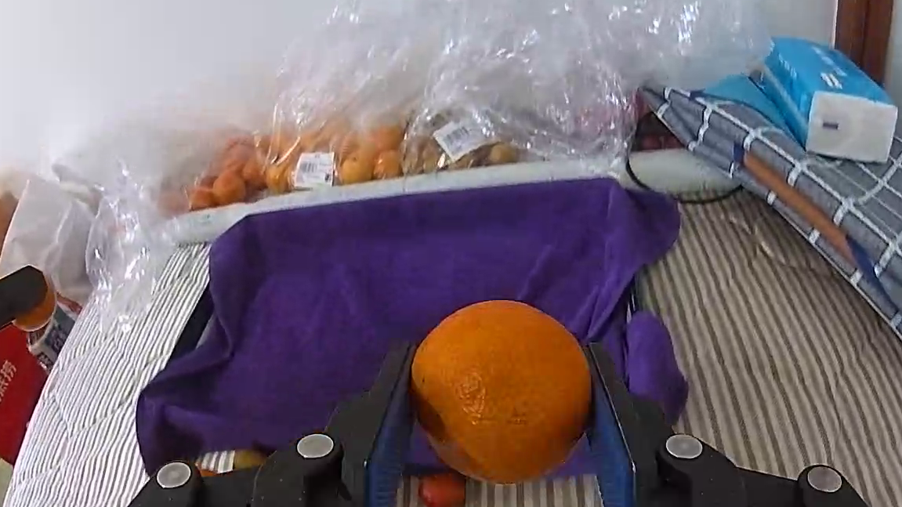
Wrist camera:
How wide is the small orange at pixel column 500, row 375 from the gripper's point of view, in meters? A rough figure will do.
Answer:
0.04 meters
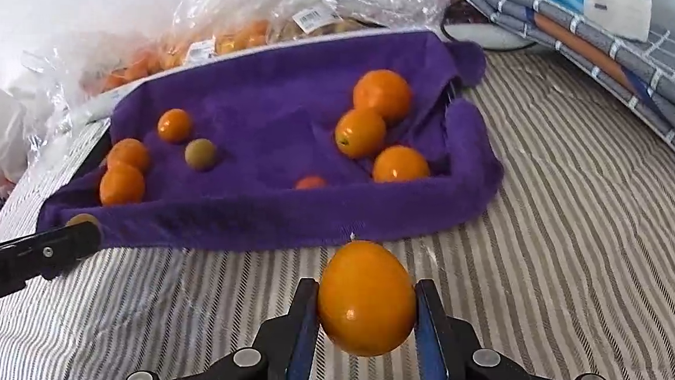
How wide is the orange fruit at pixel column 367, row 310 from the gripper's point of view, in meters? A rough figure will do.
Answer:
0.03 meters
